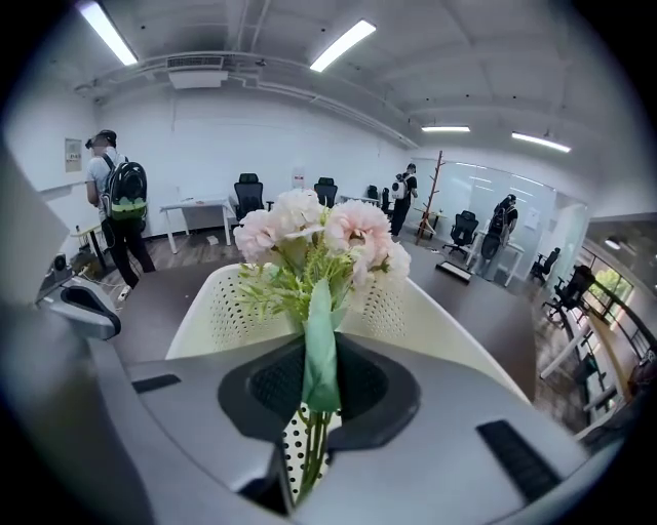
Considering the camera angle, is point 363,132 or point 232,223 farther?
point 363,132

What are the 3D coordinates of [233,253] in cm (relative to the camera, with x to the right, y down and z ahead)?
(-136.6, -7.3, 210.0)

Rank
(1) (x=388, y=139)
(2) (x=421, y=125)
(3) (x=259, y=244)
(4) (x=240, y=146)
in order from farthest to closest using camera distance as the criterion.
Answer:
(1) (x=388, y=139)
(2) (x=421, y=125)
(4) (x=240, y=146)
(3) (x=259, y=244)

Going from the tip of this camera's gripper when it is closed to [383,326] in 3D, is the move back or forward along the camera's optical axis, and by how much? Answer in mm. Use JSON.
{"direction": "forward", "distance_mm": 127}

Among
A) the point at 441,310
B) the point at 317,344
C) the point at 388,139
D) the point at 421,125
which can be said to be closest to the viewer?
the point at 317,344

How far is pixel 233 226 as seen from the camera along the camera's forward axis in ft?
9.904

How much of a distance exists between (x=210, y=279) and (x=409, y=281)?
0.245 m

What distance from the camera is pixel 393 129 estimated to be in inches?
128.82

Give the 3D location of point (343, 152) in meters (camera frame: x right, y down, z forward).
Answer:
(0.432, -2.664, 3.427)

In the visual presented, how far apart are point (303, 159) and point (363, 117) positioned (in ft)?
5.934

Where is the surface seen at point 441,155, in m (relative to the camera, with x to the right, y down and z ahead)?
(1.544, -1.381, 1.558)

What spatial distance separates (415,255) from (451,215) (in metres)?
4.279

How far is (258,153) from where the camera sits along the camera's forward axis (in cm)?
266.6

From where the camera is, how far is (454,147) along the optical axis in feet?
9.862

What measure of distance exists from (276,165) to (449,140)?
4733 mm

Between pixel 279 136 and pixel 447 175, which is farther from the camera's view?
pixel 447 175

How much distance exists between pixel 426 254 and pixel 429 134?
539.7cm

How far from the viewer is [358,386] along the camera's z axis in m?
0.072

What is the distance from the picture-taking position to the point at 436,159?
3.526 meters

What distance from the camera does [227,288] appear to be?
0.589 ft

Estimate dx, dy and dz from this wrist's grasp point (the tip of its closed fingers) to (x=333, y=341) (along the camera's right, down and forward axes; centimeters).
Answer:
(1.1, -0.2, -1.8)

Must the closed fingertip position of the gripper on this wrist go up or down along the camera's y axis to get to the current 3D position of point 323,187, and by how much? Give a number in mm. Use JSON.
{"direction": "up", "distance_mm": 1579}

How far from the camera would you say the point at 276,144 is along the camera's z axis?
273.9 cm

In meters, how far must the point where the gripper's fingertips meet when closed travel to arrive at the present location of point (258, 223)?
0.090

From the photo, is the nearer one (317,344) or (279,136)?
(317,344)

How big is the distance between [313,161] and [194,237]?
301.4 centimetres

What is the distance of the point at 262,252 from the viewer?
10.9 centimetres
